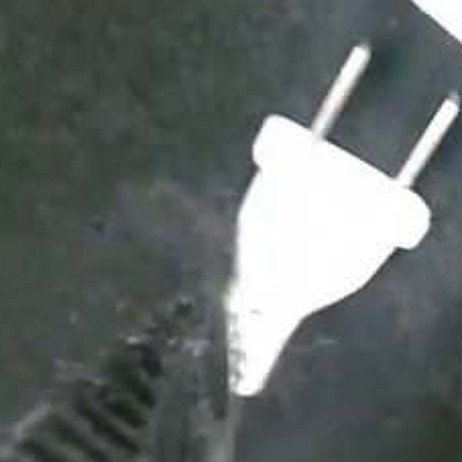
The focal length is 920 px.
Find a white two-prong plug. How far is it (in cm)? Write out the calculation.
Pixel: (322, 218)
Endpoints: (243, 204), (408, 247)
Size in the image = √((408 - 243)² + (247 - 204)²) = 171 px
True size ≈ 2.4 cm
Distance = focal length · true size / size in the image = 920 · 2.4 / 171 = 12.9 cm
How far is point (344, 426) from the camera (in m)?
0.14
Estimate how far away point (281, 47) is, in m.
0.12
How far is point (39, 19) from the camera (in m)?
0.12
